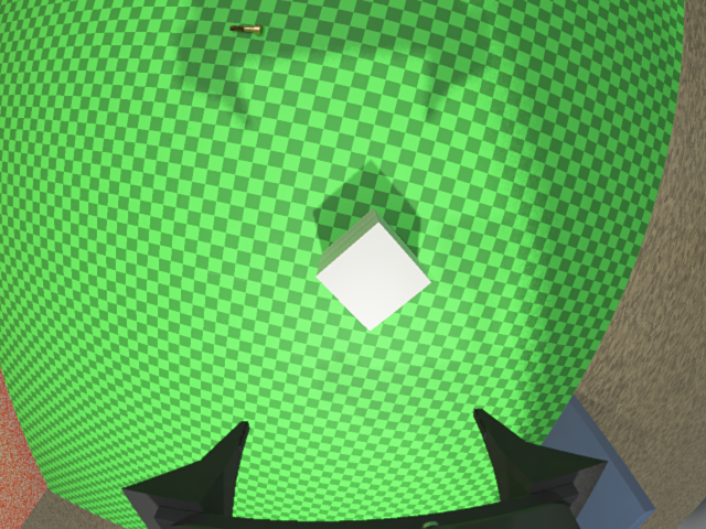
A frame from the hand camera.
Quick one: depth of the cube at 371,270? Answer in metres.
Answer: I'd say 0.248 metres.
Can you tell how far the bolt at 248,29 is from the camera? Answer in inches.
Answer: The bolt at 248,29 sits about 9.3 inches away.
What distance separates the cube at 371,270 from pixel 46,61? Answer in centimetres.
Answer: approx 38.4 centimetres
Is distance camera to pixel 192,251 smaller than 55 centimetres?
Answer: Yes
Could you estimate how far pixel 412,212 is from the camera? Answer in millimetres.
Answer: Maybe 293 millimetres.
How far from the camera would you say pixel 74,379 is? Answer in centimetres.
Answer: I'd estimate 35.3 centimetres.
